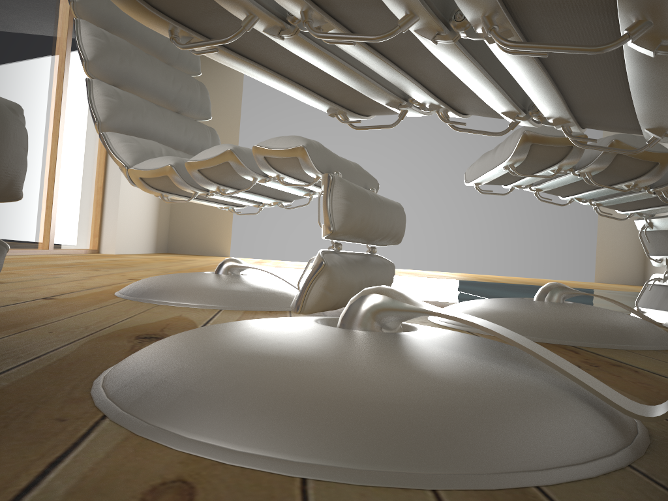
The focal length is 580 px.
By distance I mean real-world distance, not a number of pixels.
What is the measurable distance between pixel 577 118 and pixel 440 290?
6.85 ft

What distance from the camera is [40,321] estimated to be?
0.92 meters

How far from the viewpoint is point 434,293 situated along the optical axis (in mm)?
2419

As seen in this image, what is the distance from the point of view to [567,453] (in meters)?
0.41

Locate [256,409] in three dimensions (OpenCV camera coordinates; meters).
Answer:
(-0.06, 0.13, 0.41)

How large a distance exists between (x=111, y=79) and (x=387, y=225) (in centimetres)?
80

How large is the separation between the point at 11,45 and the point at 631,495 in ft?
11.6

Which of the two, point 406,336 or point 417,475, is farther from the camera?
point 406,336

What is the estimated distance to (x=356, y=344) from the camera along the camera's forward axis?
53 centimetres

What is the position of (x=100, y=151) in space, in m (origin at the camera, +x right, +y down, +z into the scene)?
(-1.88, -0.66, 4.67)

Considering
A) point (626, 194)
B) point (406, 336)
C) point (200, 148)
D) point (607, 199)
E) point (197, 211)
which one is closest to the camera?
point (406, 336)

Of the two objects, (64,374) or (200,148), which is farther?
(200,148)

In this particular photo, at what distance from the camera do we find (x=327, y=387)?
43 cm

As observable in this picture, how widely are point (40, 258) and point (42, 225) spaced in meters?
0.59

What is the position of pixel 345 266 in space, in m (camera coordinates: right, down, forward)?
(0.02, 0.07, 1.24)

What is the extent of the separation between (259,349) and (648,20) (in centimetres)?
38

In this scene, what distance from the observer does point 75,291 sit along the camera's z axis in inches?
56.4

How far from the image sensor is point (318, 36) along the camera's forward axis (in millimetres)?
474

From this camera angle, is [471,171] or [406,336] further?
[471,171]

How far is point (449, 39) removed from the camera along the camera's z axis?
457 millimetres

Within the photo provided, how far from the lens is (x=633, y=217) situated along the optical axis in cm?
735

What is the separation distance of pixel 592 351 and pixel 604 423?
1.98ft

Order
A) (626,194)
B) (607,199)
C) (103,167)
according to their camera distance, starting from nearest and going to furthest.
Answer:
(626,194), (607,199), (103,167)
